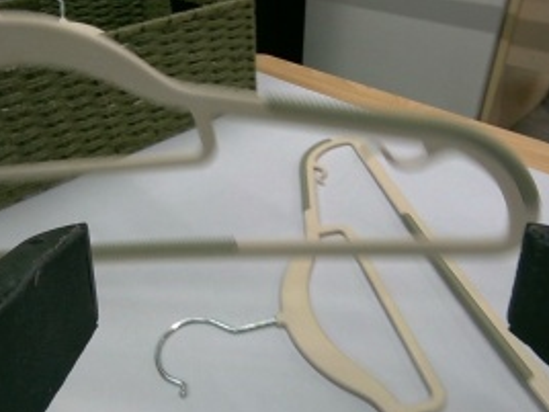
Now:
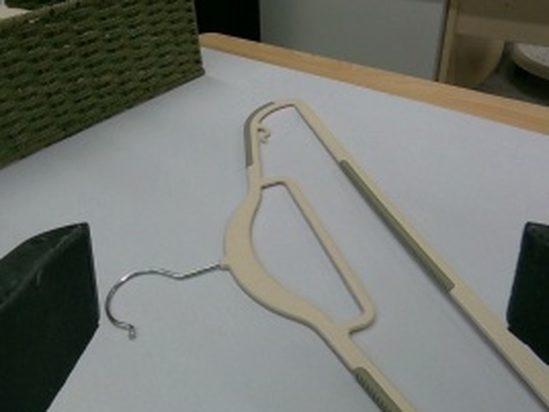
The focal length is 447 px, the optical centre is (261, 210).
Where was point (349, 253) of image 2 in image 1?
[414, 321]
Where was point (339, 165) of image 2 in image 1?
[400, 217]
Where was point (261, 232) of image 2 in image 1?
[319, 287]
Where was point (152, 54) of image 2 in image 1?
[209, 80]
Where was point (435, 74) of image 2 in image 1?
[479, 110]
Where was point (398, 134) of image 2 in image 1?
[463, 186]
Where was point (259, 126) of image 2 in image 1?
[315, 164]
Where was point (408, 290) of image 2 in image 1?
[480, 373]
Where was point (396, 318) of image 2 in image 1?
[468, 406]
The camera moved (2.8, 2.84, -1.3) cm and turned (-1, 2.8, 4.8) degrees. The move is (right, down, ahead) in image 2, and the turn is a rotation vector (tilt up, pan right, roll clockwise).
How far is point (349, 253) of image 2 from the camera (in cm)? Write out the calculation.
Match in image 1: (414, 321)
Lens distortion: small
Corrected for the turn = (414, 321) rotated by (1, -2.8, -4.8) degrees = (398, 299)
Shift in x = 398 − 349 = 49 px
Pixels from centre = 398 − 261 = 137 px
Depth = (focal length × move right − pixels from centre × move ahead) ÷ shift = (447 × 2.8 − 137 × (-1.3)) ÷ 49 = (1251.6 − (-178.1)) ÷ 49 = 1429.7 ÷ 49 = 29.2 cm
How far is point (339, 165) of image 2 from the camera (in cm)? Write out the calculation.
Match in image 1: (400, 217)
Lens distortion: small
Corrected for the turn = (400, 217) rotated by (1, -2.8, -4.8) degrees = (376, 199)
Shift in x = 376 − 339 = 37 px
Pixels from centre = 376 − 261 = 115 px
Depth = (focal length × move right − pixels from centre × move ahead) ÷ shift = (447 × 2.8 − 115 × (-1.3)) ÷ 37 = (1251.6 − (-149.5)) ÷ 37 = 1401.1 ÷ 37 = 37.9 cm
